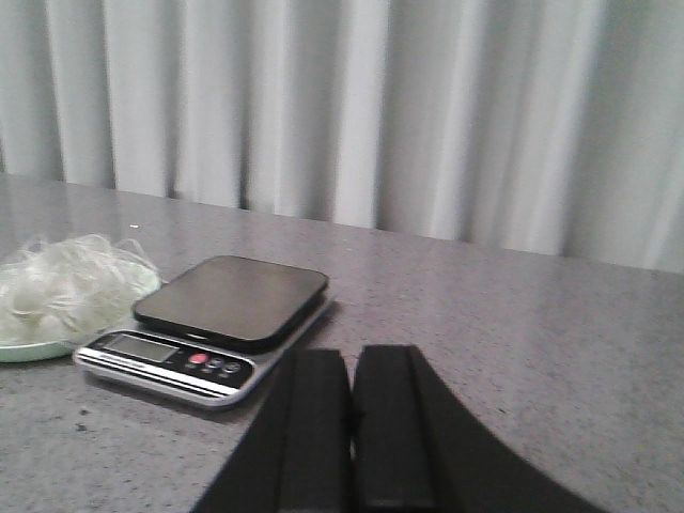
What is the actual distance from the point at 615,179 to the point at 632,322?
216mm

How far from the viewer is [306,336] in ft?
1.60

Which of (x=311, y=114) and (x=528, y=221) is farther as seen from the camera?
(x=311, y=114)

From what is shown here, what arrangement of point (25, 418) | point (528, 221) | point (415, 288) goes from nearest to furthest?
point (25, 418)
point (415, 288)
point (528, 221)

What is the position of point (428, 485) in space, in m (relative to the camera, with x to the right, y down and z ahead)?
(0.013, 0.036, 0.079)

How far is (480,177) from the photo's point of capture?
2.389 ft

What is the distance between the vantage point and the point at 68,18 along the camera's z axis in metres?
0.87

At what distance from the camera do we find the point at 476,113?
2.285 feet

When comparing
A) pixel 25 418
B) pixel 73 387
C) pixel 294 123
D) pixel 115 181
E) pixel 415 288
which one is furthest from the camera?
pixel 115 181

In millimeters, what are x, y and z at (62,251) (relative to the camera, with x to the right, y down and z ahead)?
(-245, 7, 471)

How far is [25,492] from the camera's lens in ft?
1.02

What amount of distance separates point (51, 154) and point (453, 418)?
43.56 inches

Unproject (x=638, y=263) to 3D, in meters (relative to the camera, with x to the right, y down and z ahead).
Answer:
(0.388, 0.025, 0.687)

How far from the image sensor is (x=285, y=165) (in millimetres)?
803

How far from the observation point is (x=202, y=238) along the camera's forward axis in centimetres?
72.1

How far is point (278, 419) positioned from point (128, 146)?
90.5cm

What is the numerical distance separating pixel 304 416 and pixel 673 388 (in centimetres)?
45.1

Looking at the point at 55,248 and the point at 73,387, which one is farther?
the point at 55,248

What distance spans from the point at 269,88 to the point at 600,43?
1.462 feet

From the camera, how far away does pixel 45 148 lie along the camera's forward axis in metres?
1.01

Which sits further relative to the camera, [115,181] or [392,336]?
[115,181]

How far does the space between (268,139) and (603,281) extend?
0.51 metres

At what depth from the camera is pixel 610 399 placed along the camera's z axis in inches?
16.48
